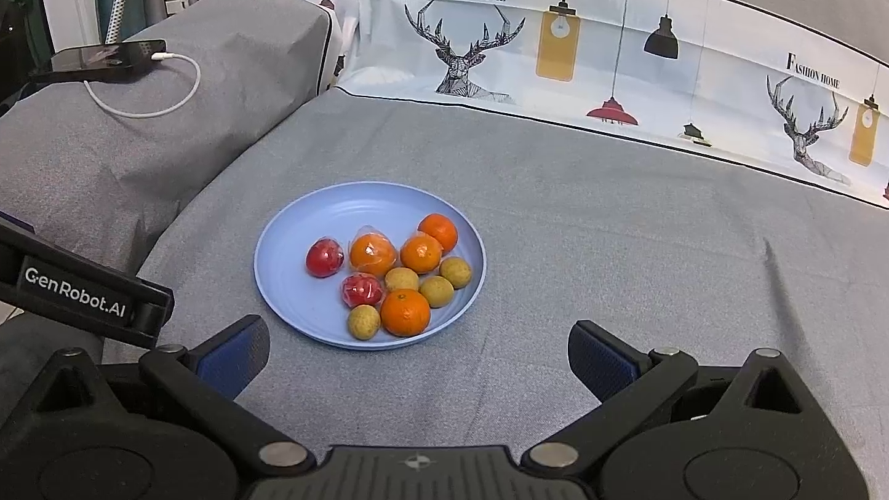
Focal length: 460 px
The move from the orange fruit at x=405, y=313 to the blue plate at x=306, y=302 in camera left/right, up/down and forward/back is 8.3 cm to the left, 0.1 cm up and 3.1 cm forward.
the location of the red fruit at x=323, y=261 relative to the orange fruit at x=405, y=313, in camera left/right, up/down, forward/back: 7.0 cm to the left, 3.4 cm up and 4.3 cm forward
